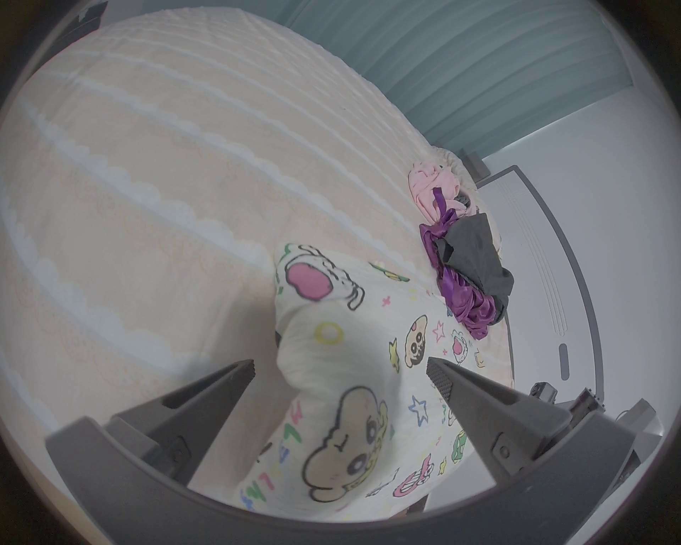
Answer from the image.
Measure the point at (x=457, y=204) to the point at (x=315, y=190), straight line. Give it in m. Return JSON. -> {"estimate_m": 0.360}
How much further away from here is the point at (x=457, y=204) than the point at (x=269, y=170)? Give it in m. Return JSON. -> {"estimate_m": 0.221}
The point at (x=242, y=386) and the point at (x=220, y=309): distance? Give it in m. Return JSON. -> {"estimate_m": 0.044}
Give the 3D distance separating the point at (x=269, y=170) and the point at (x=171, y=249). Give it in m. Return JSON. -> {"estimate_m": 0.105}
